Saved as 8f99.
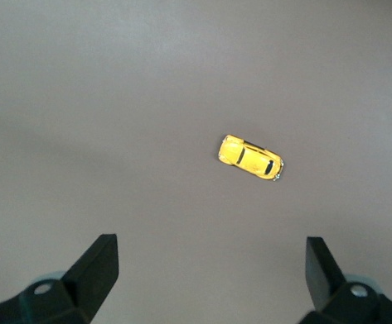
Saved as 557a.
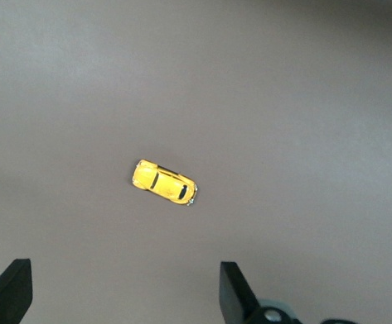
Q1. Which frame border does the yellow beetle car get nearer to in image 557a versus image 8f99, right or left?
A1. Left

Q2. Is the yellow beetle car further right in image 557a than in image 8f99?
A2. No

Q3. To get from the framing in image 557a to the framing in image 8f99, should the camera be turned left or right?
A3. Left

